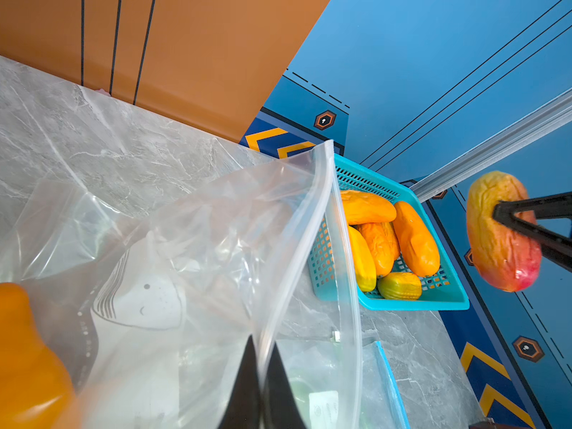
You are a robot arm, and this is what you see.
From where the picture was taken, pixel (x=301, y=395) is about 31.7 cm away.
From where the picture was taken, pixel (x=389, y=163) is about 67.6 cm away.
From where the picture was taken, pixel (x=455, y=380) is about 55.4 cm away.
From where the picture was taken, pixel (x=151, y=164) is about 33.3 cm away.
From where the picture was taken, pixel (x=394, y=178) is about 74.7 cm away.
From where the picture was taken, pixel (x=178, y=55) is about 34.0 cm away.
